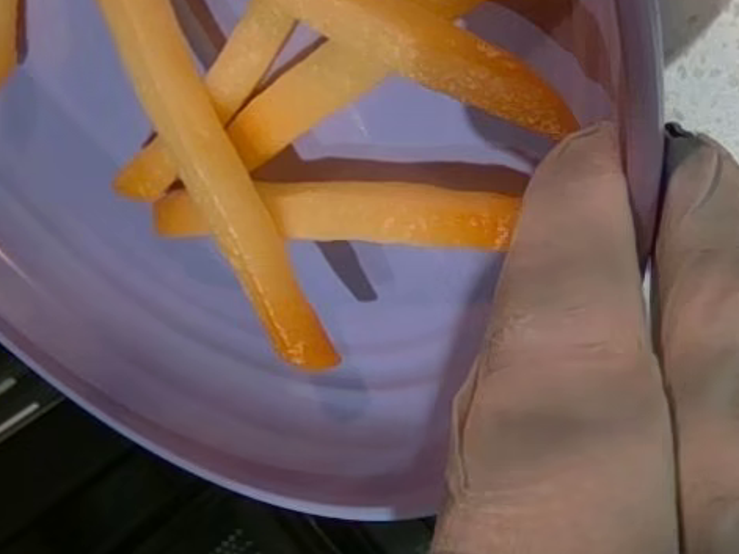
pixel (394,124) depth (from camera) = 15.2 cm
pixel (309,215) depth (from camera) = 16.1 cm
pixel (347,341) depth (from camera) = 18.2 cm
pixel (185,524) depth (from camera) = 29.2 cm
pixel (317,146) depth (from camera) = 16.2 cm
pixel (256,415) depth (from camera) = 19.7 cm
